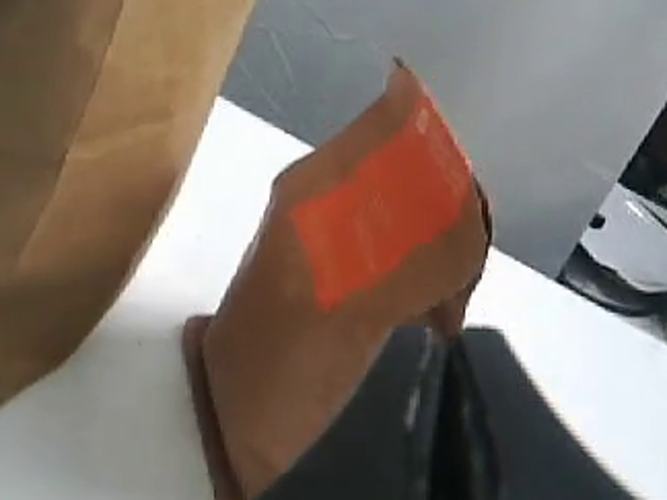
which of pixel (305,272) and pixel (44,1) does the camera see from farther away pixel (305,272)
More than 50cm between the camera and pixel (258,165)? yes
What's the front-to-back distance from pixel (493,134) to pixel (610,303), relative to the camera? 22.8cm
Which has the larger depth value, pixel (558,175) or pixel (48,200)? pixel (558,175)
